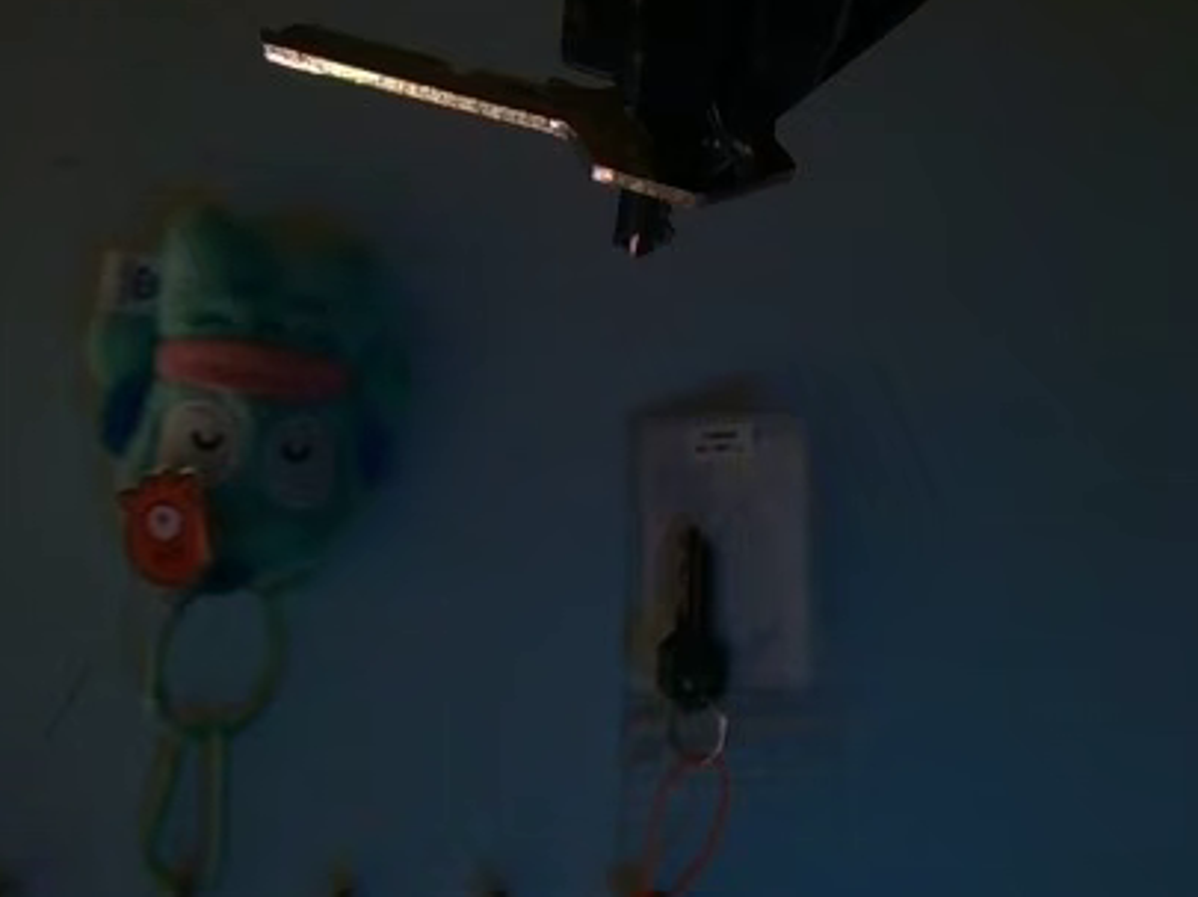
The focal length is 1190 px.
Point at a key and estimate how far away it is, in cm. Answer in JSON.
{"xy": [690, 667], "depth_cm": 34.7}
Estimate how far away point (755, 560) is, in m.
0.363
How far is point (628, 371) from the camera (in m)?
0.374
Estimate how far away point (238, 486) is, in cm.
30.1
